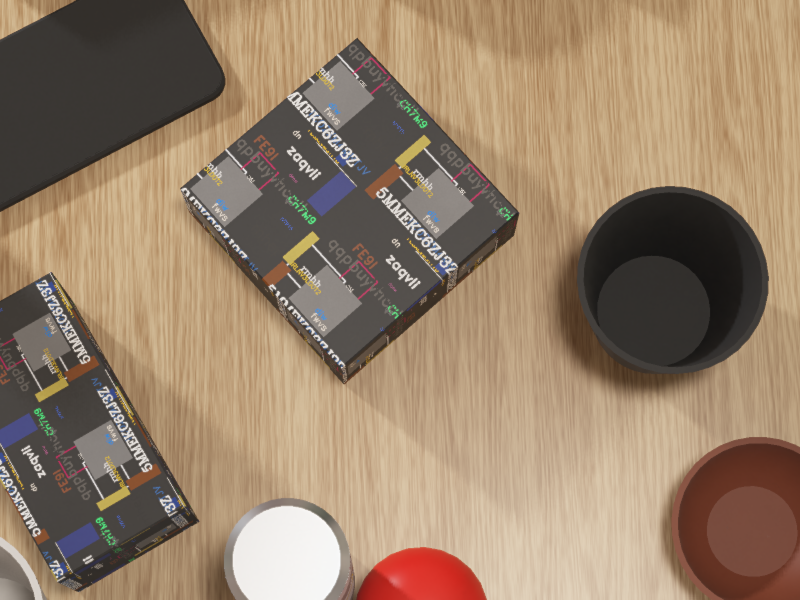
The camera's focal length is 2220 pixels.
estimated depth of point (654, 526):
41.9 inches.
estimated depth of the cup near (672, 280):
42.7 inches.
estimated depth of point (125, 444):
39.3 inches.
